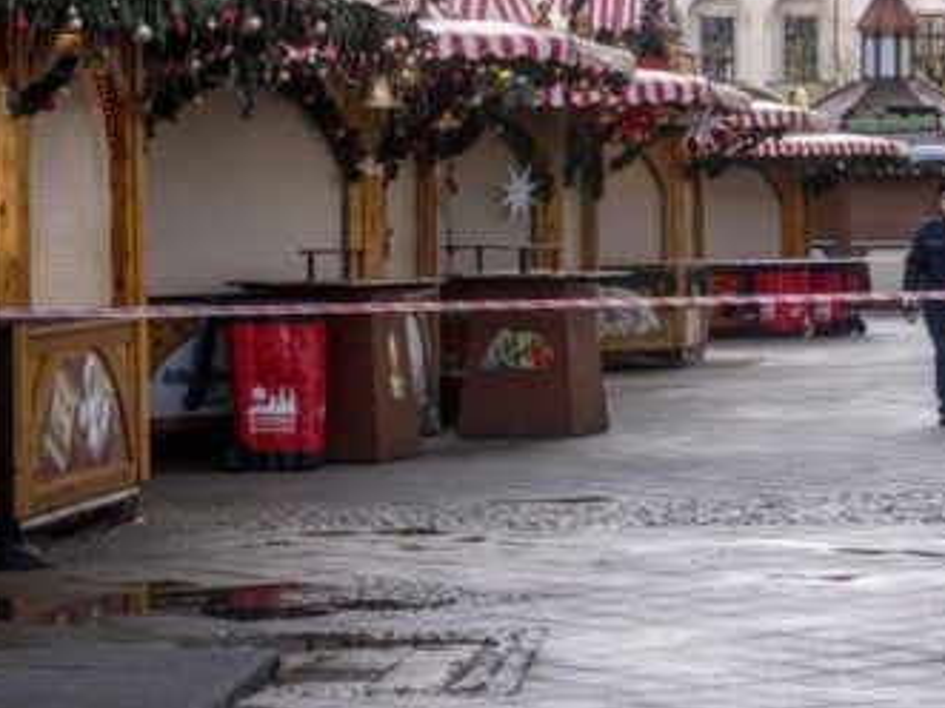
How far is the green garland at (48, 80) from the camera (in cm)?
1396.1
